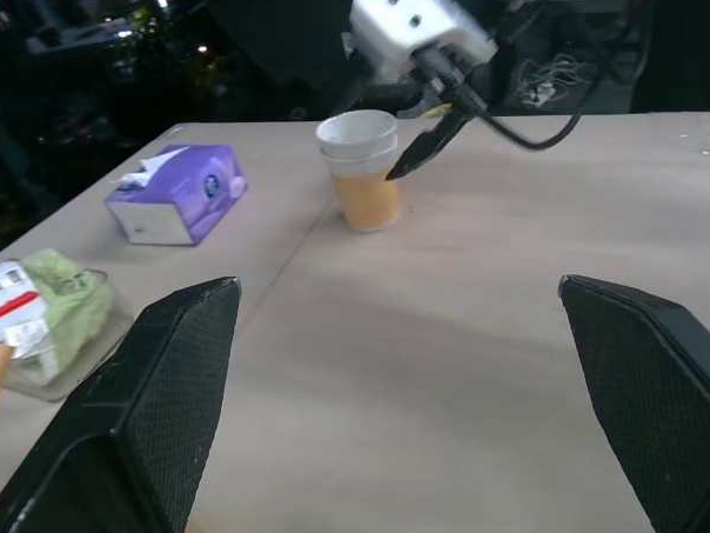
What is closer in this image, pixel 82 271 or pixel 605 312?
pixel 605 312

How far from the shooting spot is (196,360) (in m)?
0.08

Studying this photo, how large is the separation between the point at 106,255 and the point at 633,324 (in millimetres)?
587

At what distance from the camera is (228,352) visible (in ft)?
0.31

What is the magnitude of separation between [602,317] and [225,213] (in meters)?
0.52

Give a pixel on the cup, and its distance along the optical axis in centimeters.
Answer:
[362, 174], 42.0 centimeters

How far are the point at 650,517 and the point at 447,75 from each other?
0.23 meters

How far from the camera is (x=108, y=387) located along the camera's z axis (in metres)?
0.06

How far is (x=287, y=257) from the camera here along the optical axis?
469 millimetres

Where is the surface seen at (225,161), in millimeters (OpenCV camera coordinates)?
(-150, -121, 537)

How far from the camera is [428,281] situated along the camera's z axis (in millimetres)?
392

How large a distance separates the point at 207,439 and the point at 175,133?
34.18 inches

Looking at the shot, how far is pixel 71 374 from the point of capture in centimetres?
36.6

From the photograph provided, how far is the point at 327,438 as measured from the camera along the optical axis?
0.30m

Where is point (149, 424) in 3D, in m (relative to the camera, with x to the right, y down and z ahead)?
(-0.028, 0.021, 0.062)

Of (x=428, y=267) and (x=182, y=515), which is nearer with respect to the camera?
(x=182, y=515)

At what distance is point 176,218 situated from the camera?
0.48 meters

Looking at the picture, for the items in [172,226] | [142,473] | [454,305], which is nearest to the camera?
[142,473]
